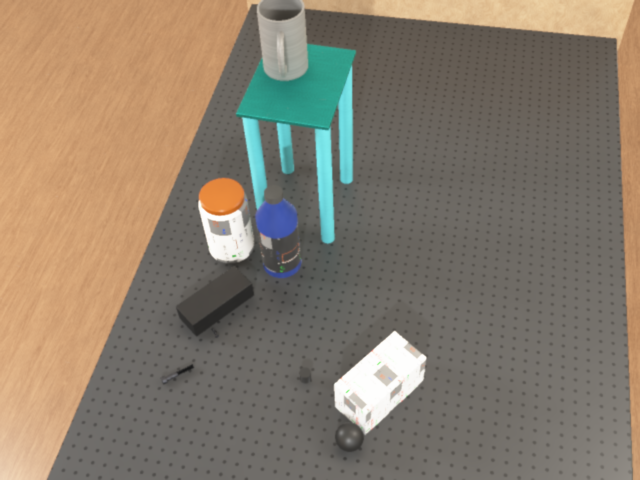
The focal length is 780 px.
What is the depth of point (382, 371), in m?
1.158
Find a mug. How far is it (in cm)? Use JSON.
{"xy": [283, 38], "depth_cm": 115.4}
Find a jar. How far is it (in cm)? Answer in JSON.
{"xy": [226, 220], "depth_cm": 128.8}
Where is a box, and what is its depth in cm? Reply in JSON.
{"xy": [379, 382], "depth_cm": 114.7}
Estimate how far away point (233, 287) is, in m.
1.308
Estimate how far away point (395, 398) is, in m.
1.179
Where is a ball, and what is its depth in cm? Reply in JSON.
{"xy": [349, 437], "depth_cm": 113.4}
